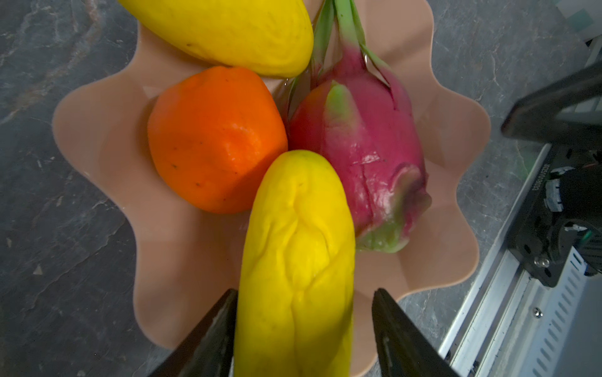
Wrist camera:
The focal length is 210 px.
The difference in camera distance, the spot at pixel [506, 86] minus the magenta dragon fruit at [364, 147], is 16.8 centimeters.
The scene depth at the salmon-pink fruit bowl at [97, 130] is 10.2 centimeters.
The distance between the lens and the spot at pixel [350, 18] is 14.8 centimeters.
The distance from the camera to the yellow mango at [228, 29] is 10.4 centimeters.
Straight-line distance, the spot at pixel [506, 86] to the salmon-pink fruit bowl at [97, 130]: 41.3 centimeters.
Looking through the camera, the spot at pixel [369, 347] is about 11.9 centimeters away.
The Euclidean distance from the yellow mango at [228, 29] to the spot at pixel [119, 254] measures 15.7 centimeters.
